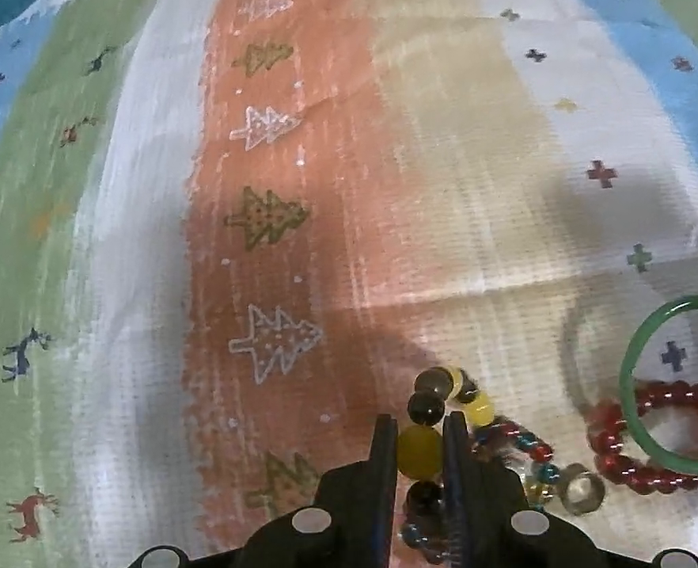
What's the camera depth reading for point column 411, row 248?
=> I'd say 9.3 inches.
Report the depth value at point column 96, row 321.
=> The depth is 8.8 inches.
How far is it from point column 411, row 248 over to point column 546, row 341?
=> I get 3.1 inches.
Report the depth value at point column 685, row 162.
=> 10.1 inches or so.
